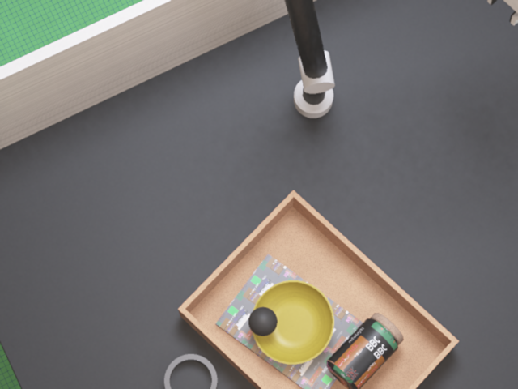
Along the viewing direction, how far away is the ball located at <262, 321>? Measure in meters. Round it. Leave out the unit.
2.5

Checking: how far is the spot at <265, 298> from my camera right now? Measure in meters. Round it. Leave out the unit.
2.5

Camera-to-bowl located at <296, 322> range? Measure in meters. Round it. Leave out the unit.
2.5

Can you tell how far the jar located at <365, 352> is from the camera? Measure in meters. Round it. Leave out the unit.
2.5

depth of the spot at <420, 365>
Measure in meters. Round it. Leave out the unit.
2.5

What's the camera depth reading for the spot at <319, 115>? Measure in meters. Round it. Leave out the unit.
2.6

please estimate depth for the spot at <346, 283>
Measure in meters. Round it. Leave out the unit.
2.6

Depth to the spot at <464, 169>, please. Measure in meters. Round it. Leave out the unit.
2.6

